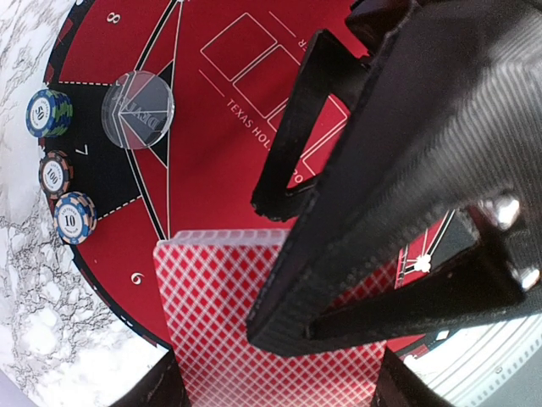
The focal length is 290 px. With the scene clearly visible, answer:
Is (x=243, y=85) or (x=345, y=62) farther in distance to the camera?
(x=243, y=85)

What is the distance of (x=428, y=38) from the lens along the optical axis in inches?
1.14

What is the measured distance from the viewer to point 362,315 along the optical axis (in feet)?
0.205

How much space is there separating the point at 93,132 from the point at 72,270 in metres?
0.133

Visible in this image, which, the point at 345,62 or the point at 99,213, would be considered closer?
the point at 345,62

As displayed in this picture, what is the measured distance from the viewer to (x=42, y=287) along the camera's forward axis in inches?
9.06

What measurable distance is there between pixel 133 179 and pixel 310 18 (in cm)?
18.2

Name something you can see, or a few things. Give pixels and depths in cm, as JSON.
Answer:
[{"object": "deck", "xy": [216, 315], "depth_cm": 7.1}]

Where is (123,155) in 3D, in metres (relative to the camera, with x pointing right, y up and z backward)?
(-0.120, 0.042, -0.200)

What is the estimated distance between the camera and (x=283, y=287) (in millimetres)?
52

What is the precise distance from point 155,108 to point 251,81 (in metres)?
0.073

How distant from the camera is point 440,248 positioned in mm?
210

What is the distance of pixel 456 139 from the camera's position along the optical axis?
0.080 feet

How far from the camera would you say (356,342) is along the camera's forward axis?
0.201 ft

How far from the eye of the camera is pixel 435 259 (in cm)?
21.2

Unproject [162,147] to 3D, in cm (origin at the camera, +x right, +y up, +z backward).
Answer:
(-8.5, 4.6, -19.9)

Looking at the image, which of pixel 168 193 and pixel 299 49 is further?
pixel 168 193

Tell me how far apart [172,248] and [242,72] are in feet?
0.527
